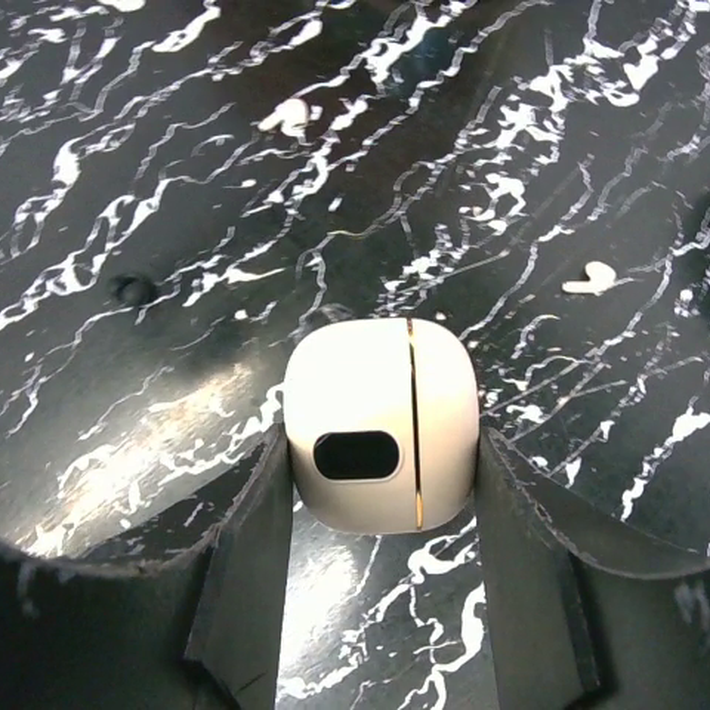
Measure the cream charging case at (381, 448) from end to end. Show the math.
Real span ~ 5.1 cm
Opposite edges: (381, 320), (381, 533)
Span in the image = 533 - 320 = 213 px
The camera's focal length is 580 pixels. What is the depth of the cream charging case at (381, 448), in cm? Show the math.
Depth = focal length * real span / span in the image = 580 * 5.1 / 213 = 13.9 cm
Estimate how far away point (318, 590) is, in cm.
33.5
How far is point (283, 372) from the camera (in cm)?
35.9
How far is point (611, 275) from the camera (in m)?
0.372
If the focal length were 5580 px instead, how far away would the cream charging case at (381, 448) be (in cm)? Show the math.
Depth = focal length * real span / span in the image = 5580 * 5.1 / 213 = 133.6 cm
